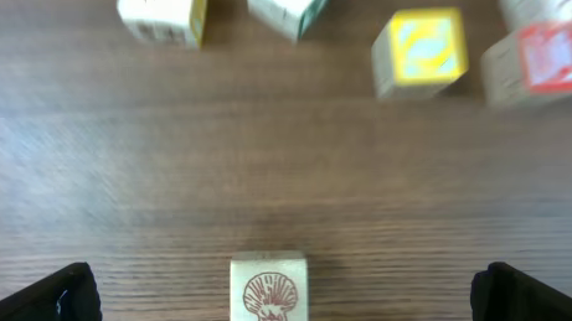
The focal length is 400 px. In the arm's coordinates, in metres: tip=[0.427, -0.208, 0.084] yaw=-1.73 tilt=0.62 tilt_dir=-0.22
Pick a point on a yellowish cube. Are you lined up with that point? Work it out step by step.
Yellowish cube: pixel (420, 57)
Going straight down, the gripper lands at: (281, 254)
Gap right in the image ≈ 0.057 m
Gap up in the image ≈ 0.082 m
Image right, in the arm's axes = (cos(yaw), sin(yaw)) = (cos(-1.73), sin(-1.73)) = (-0.159, -0.987)
Image up, in the arm's axes = (-sin(yaw), cos(yaw)) = (0.987, -0.159)
Move = gap right × image right + gap up × image up = 0.057 × (-0.159, -0.987) + 0.082 × (0.987, -0.159) = (0.072, -0.069) m
New position = tip + move = (0.427, -0.208) + (0.072, -0.069) = (0.499, -0.277) m
Distance to move = √(0.072² + (-0.069)²) = 0.100 m
Lined up (within 0.02 m)? 0.100 ≥ 0.02, so no
